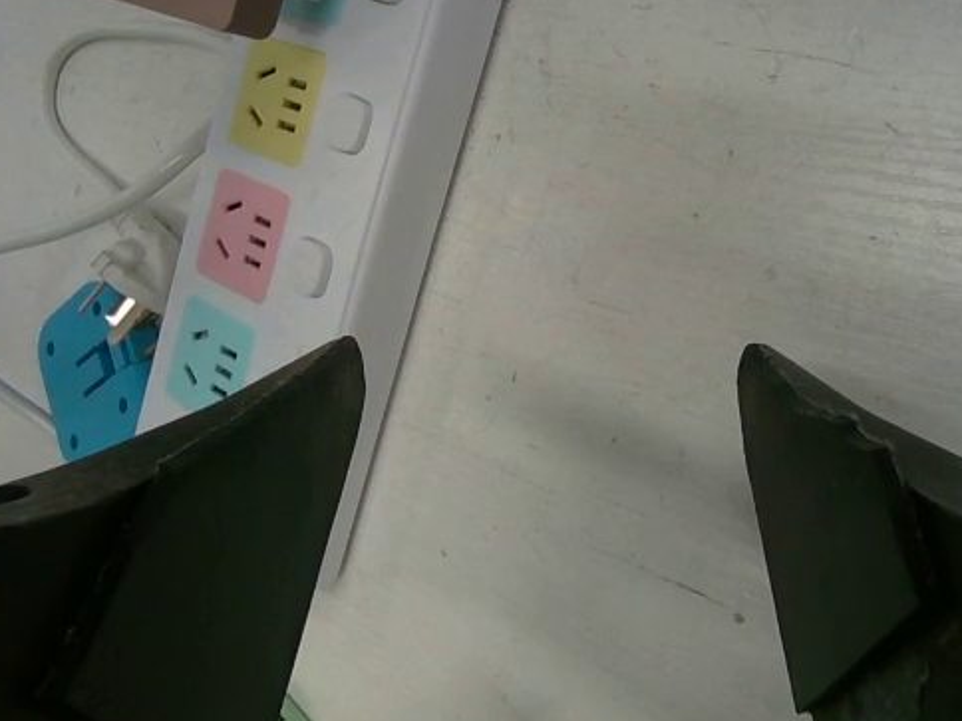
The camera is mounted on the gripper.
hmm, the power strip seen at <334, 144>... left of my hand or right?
left
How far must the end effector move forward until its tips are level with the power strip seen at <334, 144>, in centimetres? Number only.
8.1
